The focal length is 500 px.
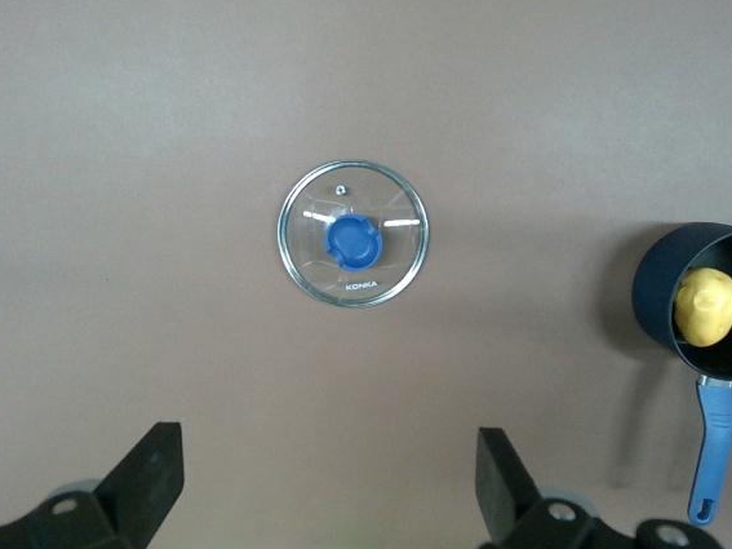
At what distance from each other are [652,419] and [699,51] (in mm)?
444

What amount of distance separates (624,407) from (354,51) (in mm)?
546

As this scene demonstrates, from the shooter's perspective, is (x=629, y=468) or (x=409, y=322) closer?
(x=409, y=322)

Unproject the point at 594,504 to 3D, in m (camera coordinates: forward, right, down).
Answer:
(0.670, 0.305, 0.306)

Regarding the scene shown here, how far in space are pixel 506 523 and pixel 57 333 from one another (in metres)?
0.624

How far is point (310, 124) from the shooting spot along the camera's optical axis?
1.813ft

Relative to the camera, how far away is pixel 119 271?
0.581 metres

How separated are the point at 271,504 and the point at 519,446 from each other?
13.04 inches

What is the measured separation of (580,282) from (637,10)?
0.305 meters

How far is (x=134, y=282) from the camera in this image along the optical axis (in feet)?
1.918

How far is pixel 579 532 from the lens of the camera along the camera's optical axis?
0.099m

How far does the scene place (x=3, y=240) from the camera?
22.36 inches

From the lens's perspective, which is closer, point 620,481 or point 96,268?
point 96,268

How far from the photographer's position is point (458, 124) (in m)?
0.558

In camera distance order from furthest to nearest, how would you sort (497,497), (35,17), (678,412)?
(678,412) → (35,17) → (497,497)

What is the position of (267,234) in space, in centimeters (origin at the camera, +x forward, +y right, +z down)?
(57.8, -11.4, -4.7)

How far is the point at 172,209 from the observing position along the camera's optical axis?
56.8 centimetres

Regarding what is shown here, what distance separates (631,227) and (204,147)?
0.504 m

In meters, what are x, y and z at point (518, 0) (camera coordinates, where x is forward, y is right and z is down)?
(0.531, 0.164, -0.295)

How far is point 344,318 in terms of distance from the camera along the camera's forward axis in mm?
603

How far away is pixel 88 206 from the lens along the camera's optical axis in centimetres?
56.3

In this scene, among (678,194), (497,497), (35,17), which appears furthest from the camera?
(678,194)

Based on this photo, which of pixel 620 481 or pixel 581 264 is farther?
pixel 620 481
